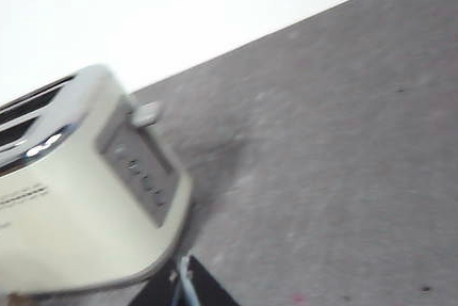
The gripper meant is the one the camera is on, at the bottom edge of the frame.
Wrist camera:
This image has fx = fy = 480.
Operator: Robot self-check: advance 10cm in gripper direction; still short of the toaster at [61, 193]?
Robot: yes
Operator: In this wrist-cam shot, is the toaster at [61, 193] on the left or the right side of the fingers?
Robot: left
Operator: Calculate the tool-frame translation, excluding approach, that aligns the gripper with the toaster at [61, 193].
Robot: left 10.1cm, down 8.5cm
